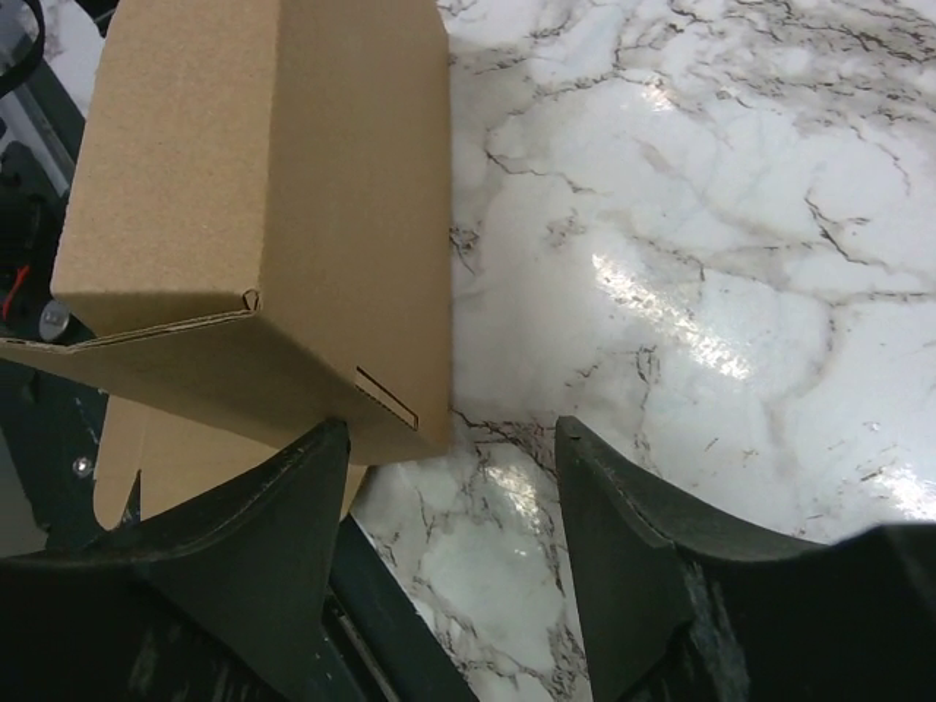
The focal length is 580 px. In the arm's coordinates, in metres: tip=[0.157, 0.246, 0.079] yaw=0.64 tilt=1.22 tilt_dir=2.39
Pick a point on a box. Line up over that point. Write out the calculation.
Box: pixel (252, 262)
Where the gripper would land: (535, 457)
Error right in the picture ≈ -0.002 m
Error up in the picture ≈ 0.019 m
Picture right, in the arm's axes = (cos(yaw), sin(yaw)) = (cos(0.64), sin(0.64)) = (0.802, 0.597)
Picture up, in the arm's axes = (-sin(yaw), cos(yaw)) = (-0.597, 0.802)
Move = error right × picture right + error up × picture up = -0.002 × (0.802, 0.597) + 0.019 × (-0.597, 0.802) = (-0.013, 0.014) m
Target = tip + move = (0.157, 0.246) + (-0.013, 0.014) = (0.144, 0.260) m
Length of the move = √((-0.013)² + 0.014²) = 0.019 m
Lined up already (within 0.02 m)? 0.019 < 0.02, so yes
